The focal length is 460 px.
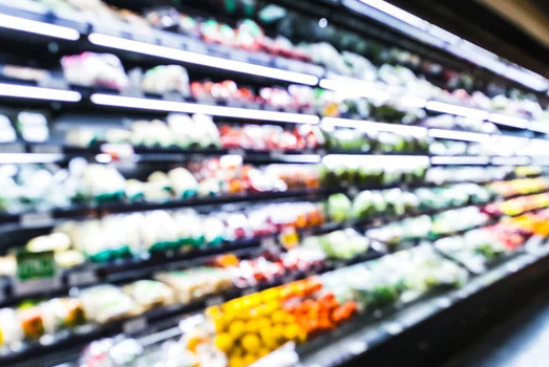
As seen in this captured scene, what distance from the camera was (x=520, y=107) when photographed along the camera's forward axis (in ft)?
16.2

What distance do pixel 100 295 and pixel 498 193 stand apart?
4289 millimetres

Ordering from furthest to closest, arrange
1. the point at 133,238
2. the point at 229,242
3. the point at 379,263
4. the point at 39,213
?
the point at 379,263 > the point at 229,242 > the point at 133,238 > the point at 39,213

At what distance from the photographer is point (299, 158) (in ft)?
9.60

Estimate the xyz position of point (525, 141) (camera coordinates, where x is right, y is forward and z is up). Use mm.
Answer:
(2832, 5312, 478)

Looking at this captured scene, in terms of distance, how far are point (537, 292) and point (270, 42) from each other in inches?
159

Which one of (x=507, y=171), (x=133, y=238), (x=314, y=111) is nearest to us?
(x=133, y=238)

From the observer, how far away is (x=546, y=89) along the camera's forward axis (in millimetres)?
5259

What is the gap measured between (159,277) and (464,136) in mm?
3249

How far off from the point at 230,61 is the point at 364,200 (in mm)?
1372

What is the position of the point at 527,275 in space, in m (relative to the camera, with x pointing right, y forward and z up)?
(2.42, 4.46, -0.88)

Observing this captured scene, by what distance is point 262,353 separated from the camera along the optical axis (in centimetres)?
220

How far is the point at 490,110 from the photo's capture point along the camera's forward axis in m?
4.44

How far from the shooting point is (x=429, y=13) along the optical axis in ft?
9.55

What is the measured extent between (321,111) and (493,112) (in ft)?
8.47

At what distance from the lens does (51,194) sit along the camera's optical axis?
1621mm

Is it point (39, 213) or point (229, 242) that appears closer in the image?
point (39, 213)

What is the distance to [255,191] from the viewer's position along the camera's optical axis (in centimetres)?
227

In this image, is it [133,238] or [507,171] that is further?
[507,171]

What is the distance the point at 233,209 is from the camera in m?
2.50

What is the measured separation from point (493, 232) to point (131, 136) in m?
3.96

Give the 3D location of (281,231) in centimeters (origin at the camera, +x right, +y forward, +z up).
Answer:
(4, 239, -25)

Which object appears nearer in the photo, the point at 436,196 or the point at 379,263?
the point at 379,263
